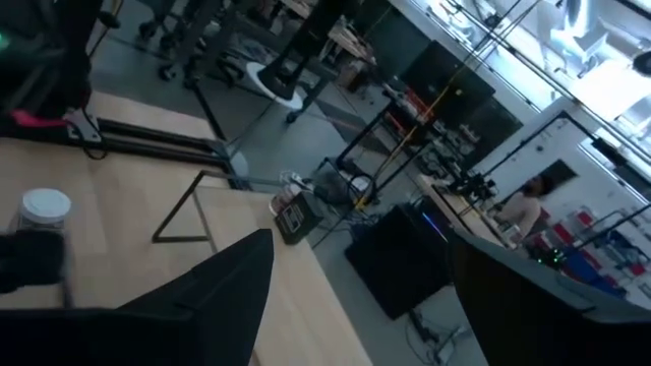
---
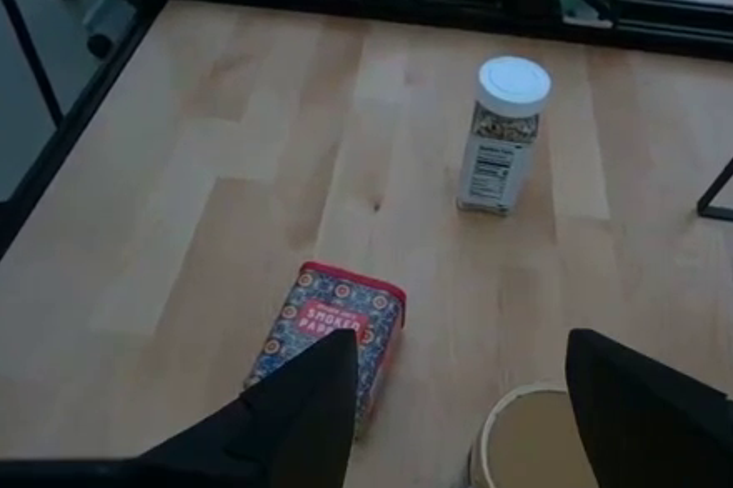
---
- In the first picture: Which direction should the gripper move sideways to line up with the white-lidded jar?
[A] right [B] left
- [B] left
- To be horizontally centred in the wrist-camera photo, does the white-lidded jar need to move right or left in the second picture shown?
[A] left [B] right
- [A] left
